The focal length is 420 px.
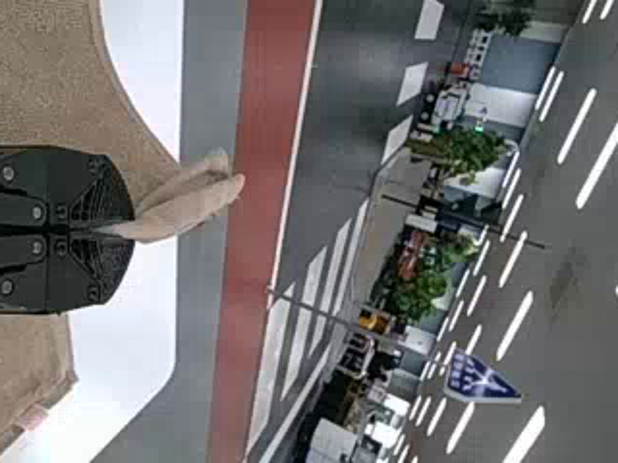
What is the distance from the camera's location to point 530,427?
180.47 inches

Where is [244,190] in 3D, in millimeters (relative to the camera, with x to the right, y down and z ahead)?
(-431, -274, 2740)

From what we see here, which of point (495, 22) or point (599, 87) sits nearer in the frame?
point (599, 87)

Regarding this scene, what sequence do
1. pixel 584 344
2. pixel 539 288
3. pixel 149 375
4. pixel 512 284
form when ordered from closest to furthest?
pixel 149 375, pixel 584 344, pixel 539 288, pixel 512 284

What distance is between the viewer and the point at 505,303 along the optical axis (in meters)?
7.929

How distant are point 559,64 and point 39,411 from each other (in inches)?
549.38

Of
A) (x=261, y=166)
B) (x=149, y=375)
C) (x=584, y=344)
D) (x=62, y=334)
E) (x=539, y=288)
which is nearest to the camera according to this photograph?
(x=62, y=334)

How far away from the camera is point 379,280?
11077 mm

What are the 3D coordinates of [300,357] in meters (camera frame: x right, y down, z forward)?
(-0.134, 1.776, 5.884)

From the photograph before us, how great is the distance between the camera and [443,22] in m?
7.731

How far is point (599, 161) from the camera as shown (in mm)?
5530

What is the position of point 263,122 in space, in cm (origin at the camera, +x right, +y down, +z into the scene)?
(-29.6, -70.1, 266.9)

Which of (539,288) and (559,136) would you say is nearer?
(539,288)

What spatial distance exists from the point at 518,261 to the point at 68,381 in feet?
28.794

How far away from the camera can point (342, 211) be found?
5353 mm

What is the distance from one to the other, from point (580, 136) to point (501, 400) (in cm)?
587.8

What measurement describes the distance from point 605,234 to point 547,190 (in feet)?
12.362

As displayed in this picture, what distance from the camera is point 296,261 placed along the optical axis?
13.778 ft

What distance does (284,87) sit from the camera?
2.784 meters

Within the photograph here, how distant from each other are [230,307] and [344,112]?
7.162 feet

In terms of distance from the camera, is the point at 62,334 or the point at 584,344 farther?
the point at 584,344

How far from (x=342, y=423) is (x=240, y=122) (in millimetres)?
8450

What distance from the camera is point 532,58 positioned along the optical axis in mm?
12889
